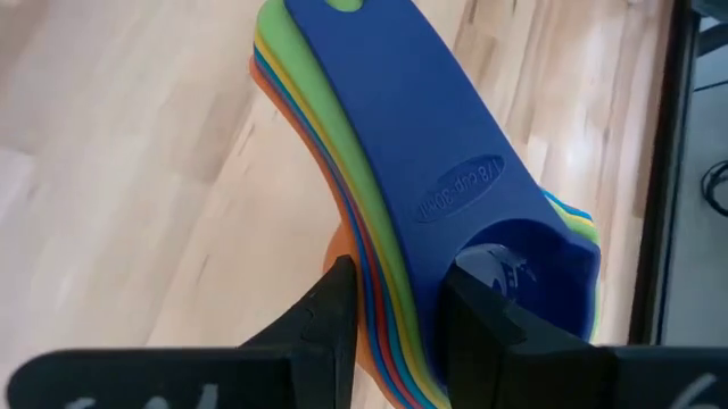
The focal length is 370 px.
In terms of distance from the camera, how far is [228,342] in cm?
23.1

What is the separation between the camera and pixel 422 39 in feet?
0.315

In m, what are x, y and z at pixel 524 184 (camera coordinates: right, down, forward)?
(0.044, -0.006, 0.097)

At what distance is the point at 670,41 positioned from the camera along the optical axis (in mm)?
411

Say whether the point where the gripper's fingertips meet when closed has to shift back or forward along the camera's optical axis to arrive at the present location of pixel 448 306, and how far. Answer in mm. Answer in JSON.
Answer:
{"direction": "back", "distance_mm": 26}

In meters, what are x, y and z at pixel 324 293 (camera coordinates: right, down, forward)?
(-0.007, 0.019, 0.079)

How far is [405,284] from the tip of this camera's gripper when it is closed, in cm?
1.9

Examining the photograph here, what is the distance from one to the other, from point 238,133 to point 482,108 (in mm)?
189

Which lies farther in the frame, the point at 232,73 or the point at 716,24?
the point at 716,24

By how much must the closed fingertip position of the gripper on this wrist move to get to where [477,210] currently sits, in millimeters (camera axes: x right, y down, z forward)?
(19, -17, -16)

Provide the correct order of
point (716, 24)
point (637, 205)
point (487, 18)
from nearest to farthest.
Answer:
1. point (487, 18)
2. point (637, 205)
3. point (716, 24)

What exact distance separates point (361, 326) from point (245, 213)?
0.532ft

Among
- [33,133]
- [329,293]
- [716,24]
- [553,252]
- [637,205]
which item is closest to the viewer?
[329,293]

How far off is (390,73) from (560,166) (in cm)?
30.3

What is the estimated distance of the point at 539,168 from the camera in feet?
1.084

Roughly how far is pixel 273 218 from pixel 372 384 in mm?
135

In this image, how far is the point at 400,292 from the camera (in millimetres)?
90

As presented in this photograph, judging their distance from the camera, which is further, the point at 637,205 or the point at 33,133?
the point at 637,205

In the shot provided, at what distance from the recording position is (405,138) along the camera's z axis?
0.302 ft

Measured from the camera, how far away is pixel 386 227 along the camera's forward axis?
0.091m

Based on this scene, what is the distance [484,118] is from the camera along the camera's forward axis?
0.317 ft

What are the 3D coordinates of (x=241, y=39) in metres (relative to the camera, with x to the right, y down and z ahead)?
(-0.081, -0.115, 0.254)

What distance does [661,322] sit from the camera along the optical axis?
33.7 centimetres

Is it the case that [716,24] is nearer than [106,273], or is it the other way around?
[106,273]

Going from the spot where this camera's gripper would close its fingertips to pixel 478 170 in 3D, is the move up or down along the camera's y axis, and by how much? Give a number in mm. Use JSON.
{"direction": "up", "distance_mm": 27}

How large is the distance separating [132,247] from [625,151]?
438mm

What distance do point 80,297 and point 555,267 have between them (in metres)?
0.240
